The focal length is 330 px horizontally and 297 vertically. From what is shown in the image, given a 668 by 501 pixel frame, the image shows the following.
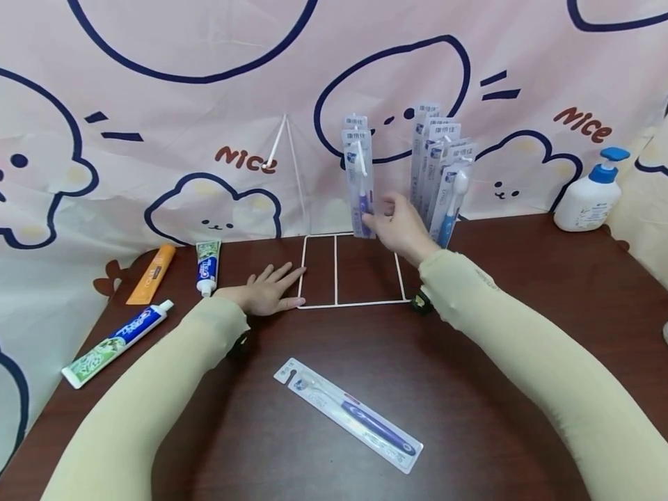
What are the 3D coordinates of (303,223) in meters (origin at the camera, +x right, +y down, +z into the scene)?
(-0.065, -0.065, 0.722)

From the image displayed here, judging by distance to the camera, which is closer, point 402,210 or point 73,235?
point 402,210

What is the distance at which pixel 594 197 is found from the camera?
59.3cm

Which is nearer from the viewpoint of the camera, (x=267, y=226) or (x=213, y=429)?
(x=213, y=429)

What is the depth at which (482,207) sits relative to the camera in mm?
720

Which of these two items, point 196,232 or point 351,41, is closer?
point 351,41

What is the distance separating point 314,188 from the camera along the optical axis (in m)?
0.67

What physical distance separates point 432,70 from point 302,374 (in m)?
0.57

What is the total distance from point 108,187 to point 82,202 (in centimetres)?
5.5

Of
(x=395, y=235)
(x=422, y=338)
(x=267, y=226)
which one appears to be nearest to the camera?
(x=395, y=235)

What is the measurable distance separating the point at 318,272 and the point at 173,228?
0.31 meters

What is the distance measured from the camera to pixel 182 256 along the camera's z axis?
0.73m

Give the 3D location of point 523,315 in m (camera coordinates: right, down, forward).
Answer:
(0.202, 0.077, 0.339)

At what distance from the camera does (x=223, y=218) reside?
68.7cm

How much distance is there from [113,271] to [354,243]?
1.549ft

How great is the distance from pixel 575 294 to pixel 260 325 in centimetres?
54.8

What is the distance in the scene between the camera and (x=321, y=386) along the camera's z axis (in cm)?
47.2

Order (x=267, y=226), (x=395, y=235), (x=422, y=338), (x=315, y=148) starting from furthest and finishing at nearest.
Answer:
(x=267, y=226)
(x=315, y=148)
(x=422, y=338)
(x=395, y=235)

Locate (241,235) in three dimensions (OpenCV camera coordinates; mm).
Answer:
(-199, -37, 732)

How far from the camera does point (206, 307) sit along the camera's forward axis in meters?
0.46

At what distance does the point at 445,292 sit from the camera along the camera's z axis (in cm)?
38.2

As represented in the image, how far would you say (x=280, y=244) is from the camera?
28.91 inches

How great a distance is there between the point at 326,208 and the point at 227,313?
13.61 inches
